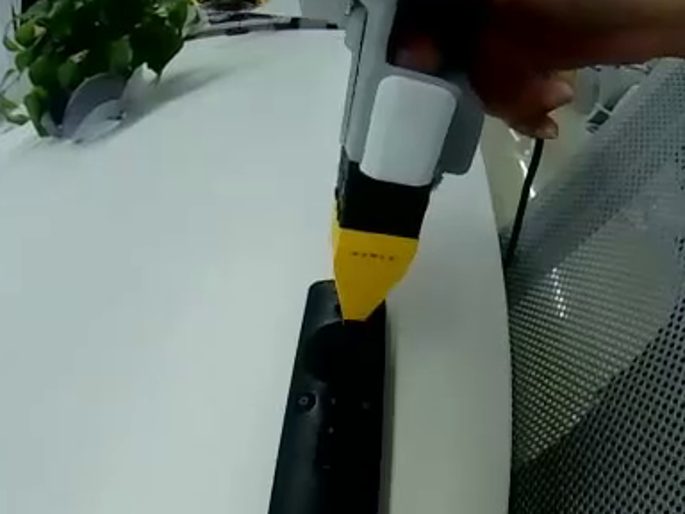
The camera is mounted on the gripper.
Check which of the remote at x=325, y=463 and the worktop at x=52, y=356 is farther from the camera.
the worktop

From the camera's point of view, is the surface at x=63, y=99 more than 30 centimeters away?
yep

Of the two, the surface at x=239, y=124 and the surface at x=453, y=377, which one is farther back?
the surface at x=239, y=124

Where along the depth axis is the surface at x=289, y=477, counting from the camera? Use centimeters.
11.2 centimeters

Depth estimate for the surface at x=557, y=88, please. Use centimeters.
10.7 centimeters

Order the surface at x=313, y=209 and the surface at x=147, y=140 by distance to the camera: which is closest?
the surface at x=313, y=209

